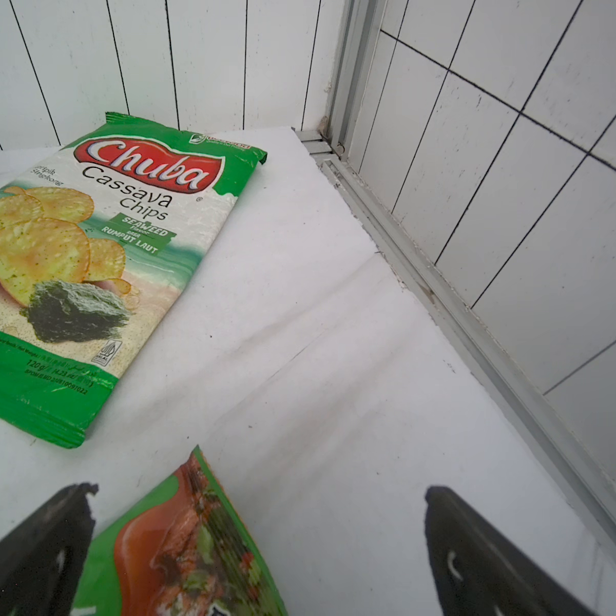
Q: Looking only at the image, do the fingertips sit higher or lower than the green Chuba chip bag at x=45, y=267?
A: lower
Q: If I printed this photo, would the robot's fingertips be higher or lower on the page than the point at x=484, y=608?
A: higher
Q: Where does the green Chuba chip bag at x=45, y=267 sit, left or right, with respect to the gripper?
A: left
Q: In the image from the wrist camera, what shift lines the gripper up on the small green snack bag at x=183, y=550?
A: left 3.0 cm and down 4.5 cm
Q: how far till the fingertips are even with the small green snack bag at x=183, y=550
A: 1.5 cm
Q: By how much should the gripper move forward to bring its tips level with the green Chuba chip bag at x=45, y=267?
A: 14.6 cm
